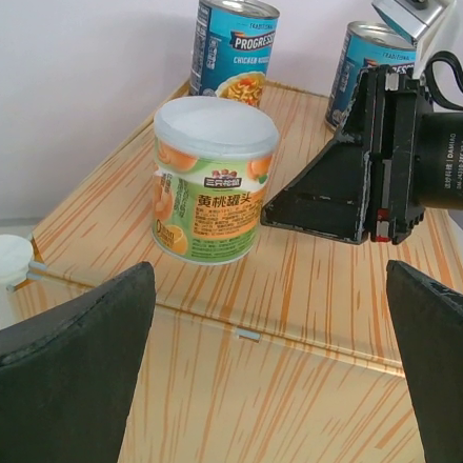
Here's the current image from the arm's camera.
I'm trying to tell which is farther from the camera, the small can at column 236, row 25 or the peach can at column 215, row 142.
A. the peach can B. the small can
B
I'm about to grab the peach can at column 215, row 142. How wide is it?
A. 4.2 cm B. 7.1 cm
B
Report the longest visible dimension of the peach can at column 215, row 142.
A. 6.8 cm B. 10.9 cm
B
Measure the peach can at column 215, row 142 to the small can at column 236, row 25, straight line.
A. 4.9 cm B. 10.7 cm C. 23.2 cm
C
